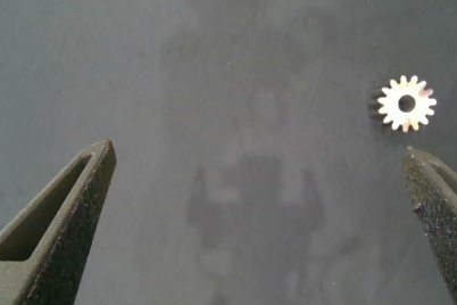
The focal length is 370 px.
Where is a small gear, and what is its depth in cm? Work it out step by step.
Location: (405, 104)
Edges: (387, 123), (424, 86)
Size in pixels = sqrt((424 - 387)^2 + (123 - 86)^2) = 52 px
Physical size: about 4.7 cm
Depth = focal length * physical size / size in pixels = 370 * 4.7 / 52 = 33.4 cm
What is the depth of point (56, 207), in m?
0.095
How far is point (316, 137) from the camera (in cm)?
36.8
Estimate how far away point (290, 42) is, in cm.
36.4
